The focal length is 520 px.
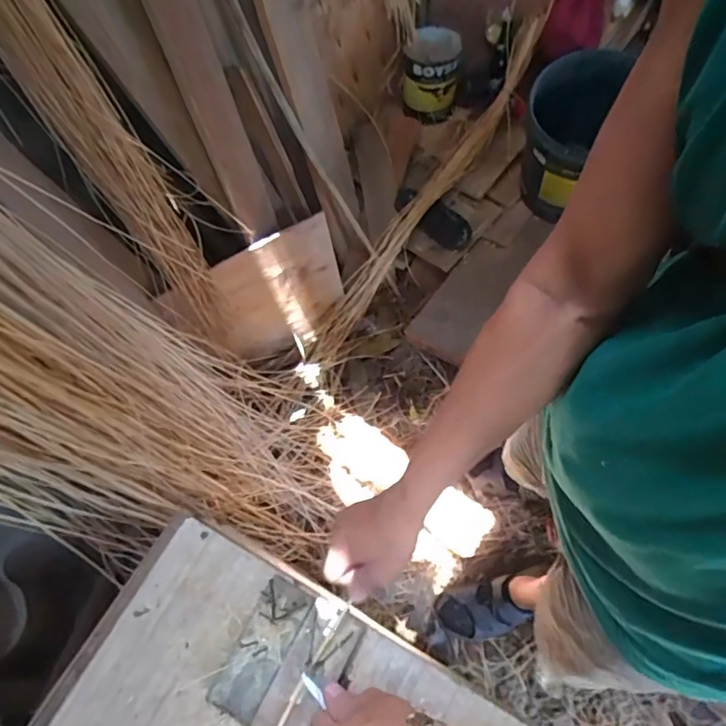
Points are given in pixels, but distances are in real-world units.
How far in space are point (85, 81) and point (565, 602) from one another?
3.273 feet

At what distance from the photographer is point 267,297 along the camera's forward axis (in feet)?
4.221

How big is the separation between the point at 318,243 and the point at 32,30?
2.160ft

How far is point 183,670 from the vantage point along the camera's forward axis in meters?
0.533

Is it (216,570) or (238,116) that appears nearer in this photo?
(216,570)

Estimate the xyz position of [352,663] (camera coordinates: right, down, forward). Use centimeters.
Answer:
(-1.0, 29.9, 51.4)

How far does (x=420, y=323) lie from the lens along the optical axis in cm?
129.8

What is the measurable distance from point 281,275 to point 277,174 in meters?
0.261

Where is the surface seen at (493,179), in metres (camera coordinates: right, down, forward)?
(0.355, -0.499, 1.404)

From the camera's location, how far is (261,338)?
1360 mm

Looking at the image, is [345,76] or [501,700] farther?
[345,76]

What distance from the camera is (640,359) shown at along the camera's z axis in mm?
300

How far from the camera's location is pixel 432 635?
3.739 feet

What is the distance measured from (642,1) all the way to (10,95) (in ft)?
5.193

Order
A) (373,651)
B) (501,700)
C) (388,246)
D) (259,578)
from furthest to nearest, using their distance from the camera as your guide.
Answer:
(388,246), (501,700), (259,578), (373,651)

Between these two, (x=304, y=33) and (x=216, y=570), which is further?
(x=304, y=33)

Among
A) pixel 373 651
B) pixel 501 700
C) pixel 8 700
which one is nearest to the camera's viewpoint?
pixel 373 651

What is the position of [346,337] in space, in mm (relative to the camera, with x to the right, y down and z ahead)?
(-45, -70, 1430)

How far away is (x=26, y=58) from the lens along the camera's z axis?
0.757 m

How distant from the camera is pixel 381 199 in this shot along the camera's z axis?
1.602 m

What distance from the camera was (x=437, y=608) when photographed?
116.2 cm

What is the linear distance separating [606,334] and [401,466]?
1007 millimetres

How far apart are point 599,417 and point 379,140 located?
4.340ft
